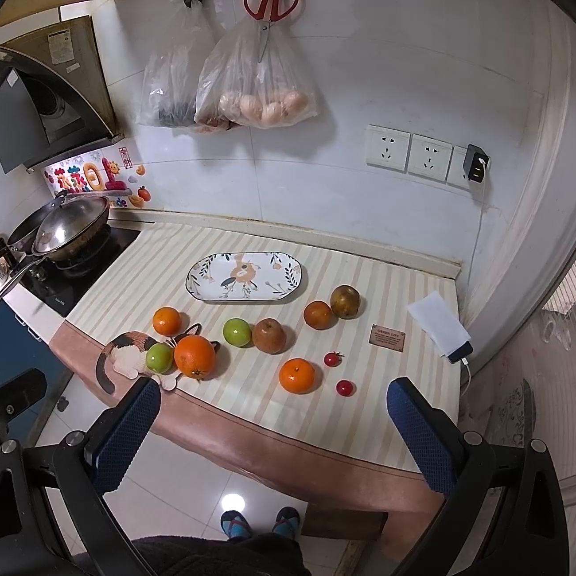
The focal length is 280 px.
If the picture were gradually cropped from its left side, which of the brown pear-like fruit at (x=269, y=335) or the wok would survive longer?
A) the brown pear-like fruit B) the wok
A)
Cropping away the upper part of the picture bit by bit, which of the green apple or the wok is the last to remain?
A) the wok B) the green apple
B)
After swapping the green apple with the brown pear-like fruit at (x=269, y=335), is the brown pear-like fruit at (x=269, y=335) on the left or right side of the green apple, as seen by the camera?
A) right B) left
B)
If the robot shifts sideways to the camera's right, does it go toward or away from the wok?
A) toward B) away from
B)
